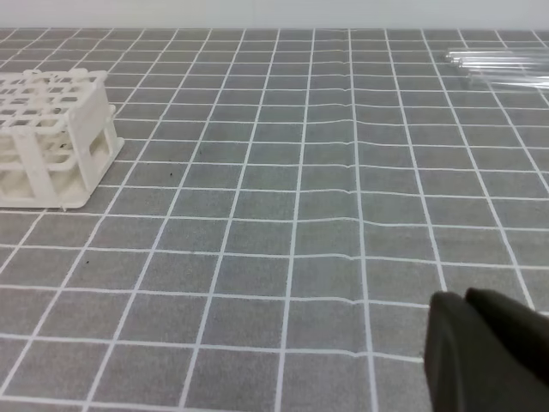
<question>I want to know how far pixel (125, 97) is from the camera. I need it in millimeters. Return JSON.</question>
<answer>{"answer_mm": 540}</answer>
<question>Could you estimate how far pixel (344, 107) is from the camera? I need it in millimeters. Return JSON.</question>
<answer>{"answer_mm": 508}</answer>
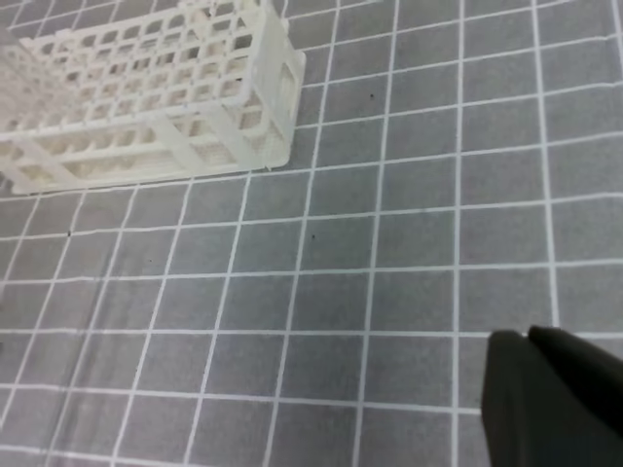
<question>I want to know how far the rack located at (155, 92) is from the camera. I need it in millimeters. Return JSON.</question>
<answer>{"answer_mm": 383}</answer>
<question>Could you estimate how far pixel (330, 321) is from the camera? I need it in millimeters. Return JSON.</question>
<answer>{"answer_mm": 328}</answer>
